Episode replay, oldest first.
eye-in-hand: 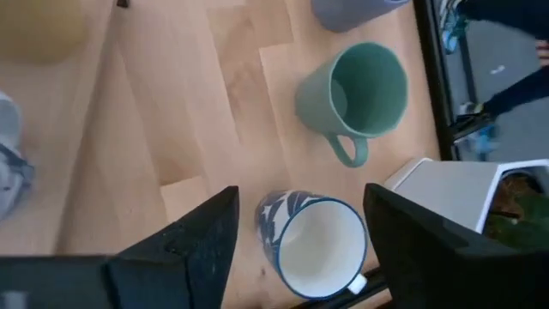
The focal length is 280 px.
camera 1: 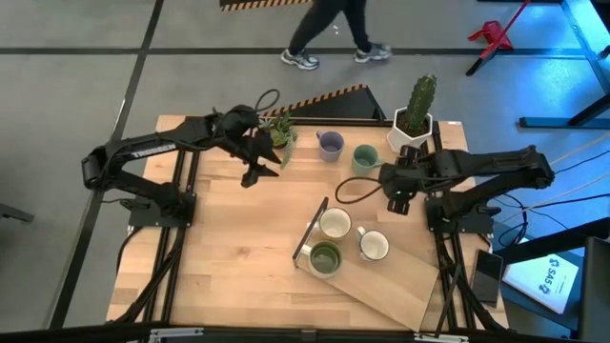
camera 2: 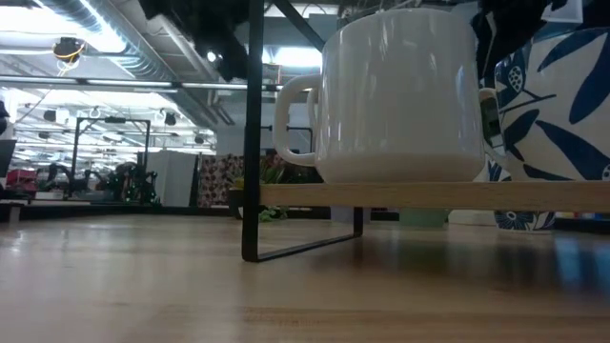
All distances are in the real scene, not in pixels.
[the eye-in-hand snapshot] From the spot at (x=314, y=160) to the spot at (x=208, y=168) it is 5.1 inches.
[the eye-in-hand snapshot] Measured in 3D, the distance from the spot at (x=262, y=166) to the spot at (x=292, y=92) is 3.8 inches.
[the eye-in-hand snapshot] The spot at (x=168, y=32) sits 11.2 inches from the camera.
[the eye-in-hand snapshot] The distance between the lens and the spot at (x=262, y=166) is 12.7 inches.
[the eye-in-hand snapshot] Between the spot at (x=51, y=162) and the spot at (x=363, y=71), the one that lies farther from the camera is the spot at (x=363, y=71).
